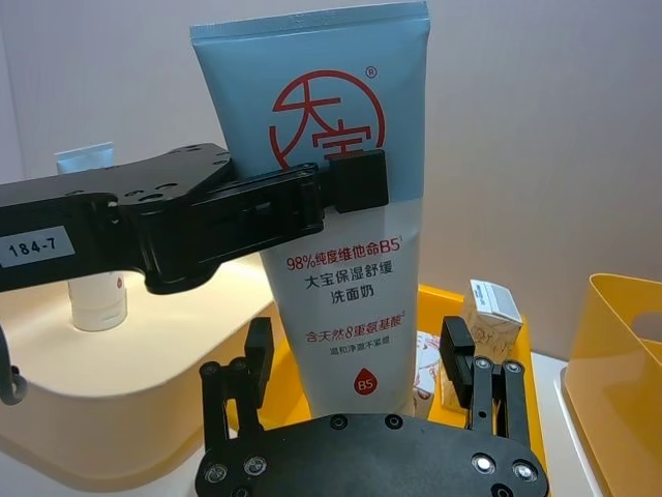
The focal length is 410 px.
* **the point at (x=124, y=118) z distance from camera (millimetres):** 584
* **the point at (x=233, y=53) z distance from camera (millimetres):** 124
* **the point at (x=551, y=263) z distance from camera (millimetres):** 424
